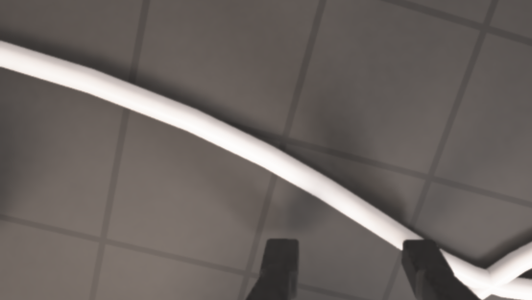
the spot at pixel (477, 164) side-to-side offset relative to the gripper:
Right by 40 mm.
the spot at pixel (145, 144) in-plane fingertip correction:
Left by 61 mm / up by 31 mm.
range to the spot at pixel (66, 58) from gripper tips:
99 mm.
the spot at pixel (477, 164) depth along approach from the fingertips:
12 mm.
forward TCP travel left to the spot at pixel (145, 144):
7 mm.
